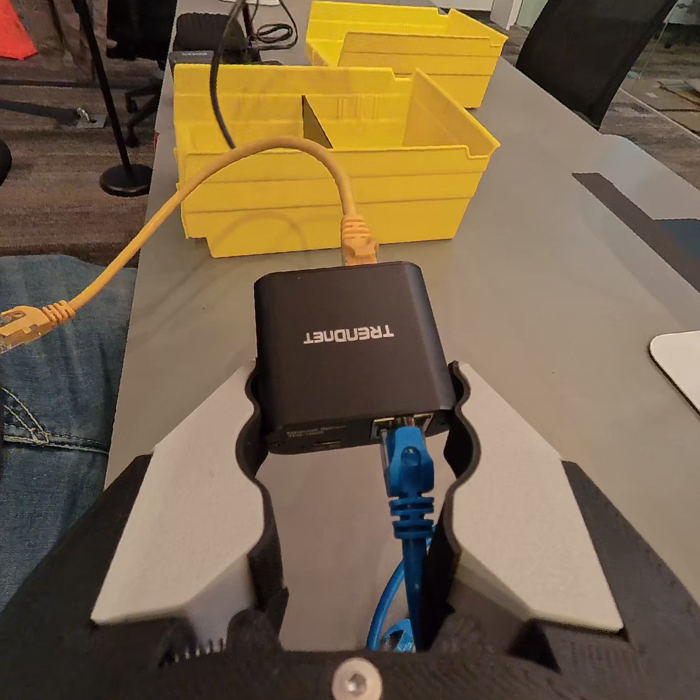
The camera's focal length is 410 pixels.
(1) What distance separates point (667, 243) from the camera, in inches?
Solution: Approx. 20.5 in
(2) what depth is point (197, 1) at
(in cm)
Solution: Approx. 121.4 cm
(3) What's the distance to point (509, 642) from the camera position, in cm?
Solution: Approx. 5.9 cm
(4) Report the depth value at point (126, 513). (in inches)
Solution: Approx. 2.9 in
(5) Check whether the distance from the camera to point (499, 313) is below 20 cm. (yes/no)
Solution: No
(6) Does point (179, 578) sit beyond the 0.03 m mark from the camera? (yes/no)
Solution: Yes
